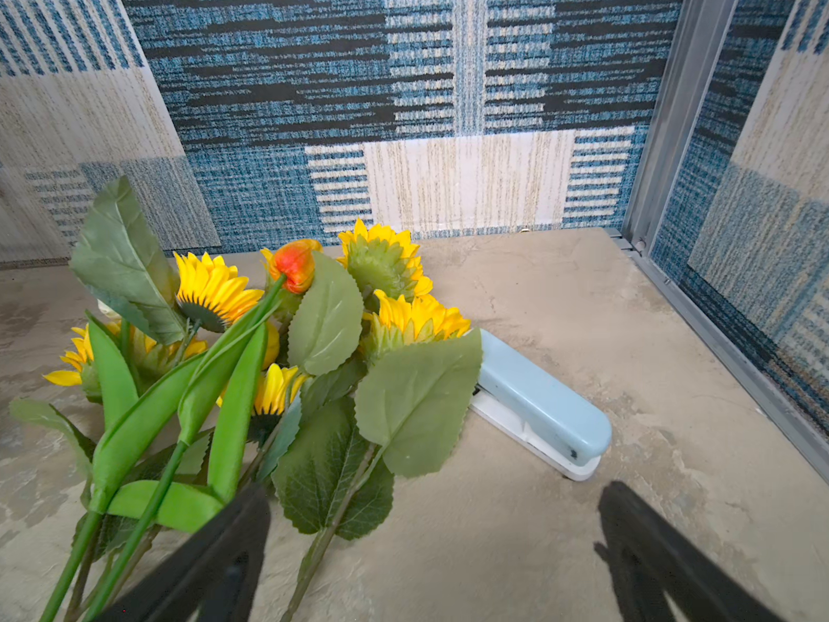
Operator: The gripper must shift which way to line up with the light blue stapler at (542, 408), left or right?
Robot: right
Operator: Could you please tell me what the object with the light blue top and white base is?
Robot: A stapler
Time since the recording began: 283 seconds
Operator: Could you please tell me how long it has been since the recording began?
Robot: It has been 283 seconds since the recording began.
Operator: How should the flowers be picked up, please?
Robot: Please grip them gently by their stems so that the petals and leaves aren't crushed.
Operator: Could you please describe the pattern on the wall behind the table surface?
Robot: Blue, black and cream woven-look patchwork
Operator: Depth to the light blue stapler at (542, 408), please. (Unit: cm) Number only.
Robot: 21.0
